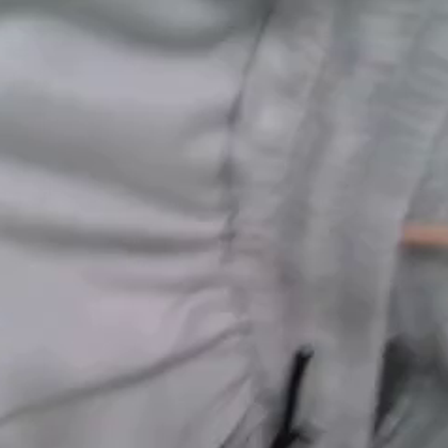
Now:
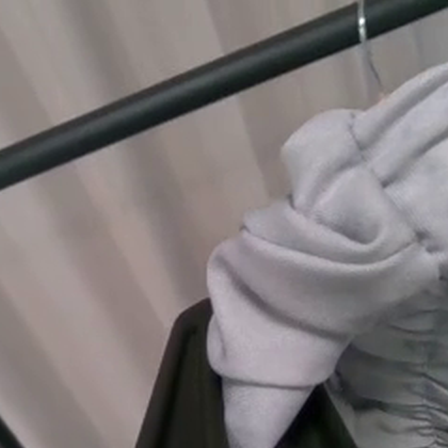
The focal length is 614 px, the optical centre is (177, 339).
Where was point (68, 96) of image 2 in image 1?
out of view
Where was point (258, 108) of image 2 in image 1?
out of view
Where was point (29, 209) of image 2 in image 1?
out of view
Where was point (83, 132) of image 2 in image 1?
out of view
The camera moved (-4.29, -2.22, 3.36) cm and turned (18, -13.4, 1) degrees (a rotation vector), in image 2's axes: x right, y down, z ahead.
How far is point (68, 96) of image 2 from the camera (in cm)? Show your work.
In image 1: out of view, so can't triangulate
Depth by eye ≈ 95.8 cm
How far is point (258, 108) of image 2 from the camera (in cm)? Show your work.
In image 1: out of view, so can't triangulate
Depth by eye ≈ 102.4 cm
